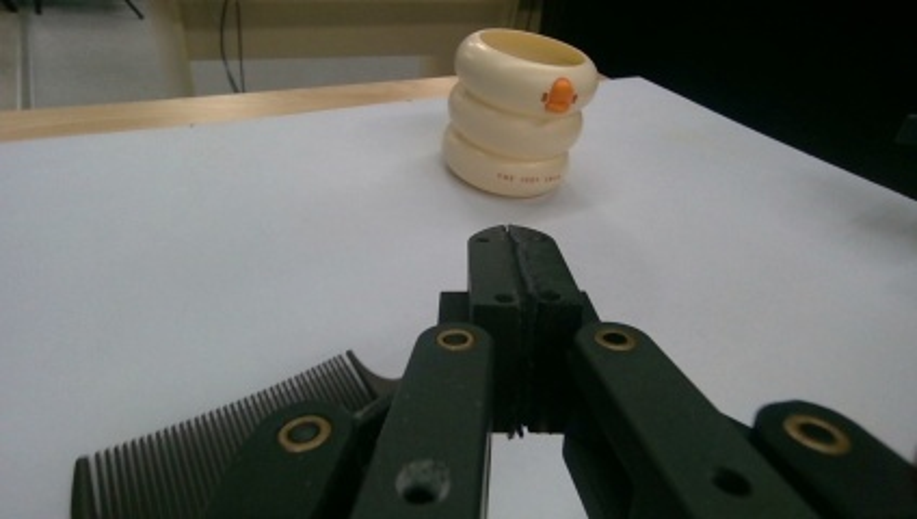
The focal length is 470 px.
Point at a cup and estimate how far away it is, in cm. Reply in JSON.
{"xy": [526, 85], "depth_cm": 30.1}
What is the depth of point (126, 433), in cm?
17.9
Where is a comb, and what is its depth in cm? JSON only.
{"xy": [148, 478], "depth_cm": 16.8}
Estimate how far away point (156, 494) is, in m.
0.16
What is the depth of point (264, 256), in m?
0.27
